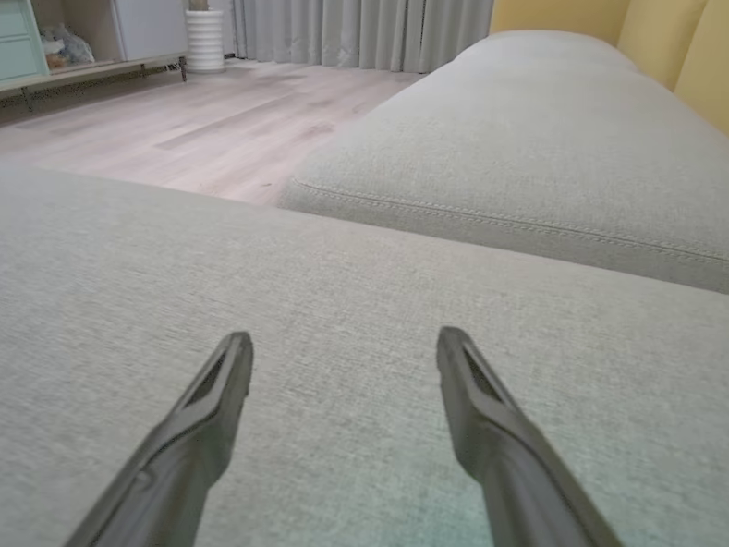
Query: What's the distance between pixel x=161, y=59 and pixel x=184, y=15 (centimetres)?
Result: 33.8 cm.
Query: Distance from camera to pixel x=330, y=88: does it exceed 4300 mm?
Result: No.
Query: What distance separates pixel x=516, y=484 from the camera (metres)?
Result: 0.071 m.
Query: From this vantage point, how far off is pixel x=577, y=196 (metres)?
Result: 0.431 m.
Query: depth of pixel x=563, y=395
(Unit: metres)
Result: 0.159 m.
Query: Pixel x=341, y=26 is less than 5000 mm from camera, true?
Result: Yes.
